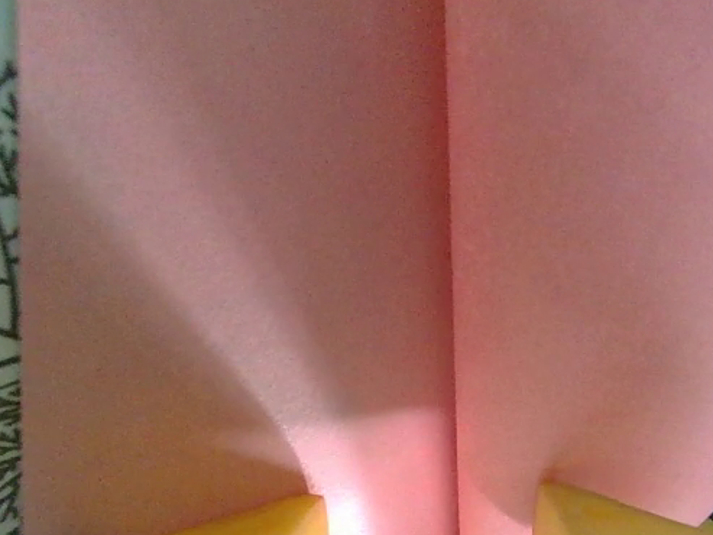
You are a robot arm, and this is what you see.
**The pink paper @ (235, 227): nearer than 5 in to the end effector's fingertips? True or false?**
true

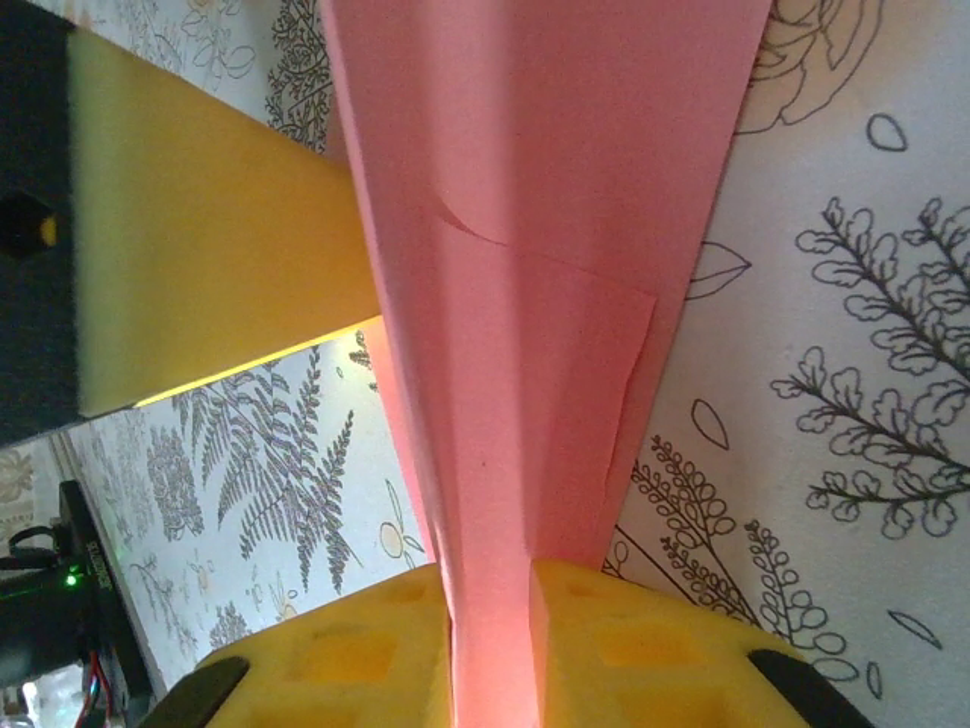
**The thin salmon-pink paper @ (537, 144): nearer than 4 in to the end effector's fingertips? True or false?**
true

